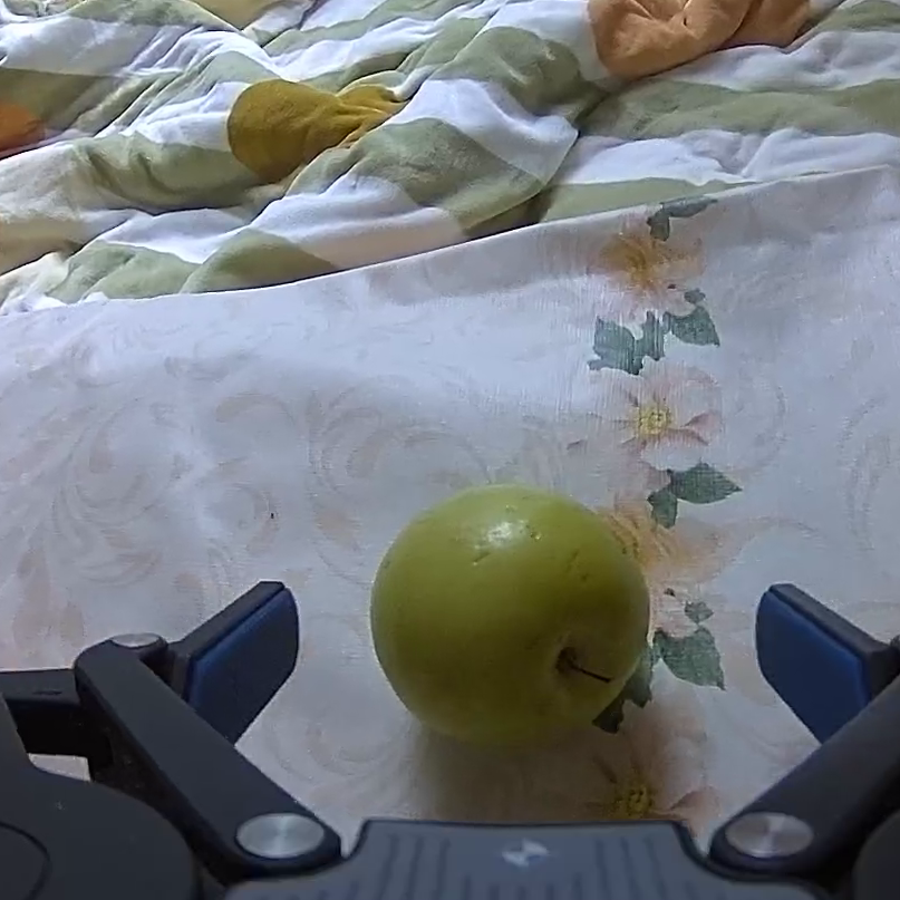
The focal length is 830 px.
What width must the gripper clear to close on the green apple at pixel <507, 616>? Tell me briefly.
Looks like 5.4 centimetres.
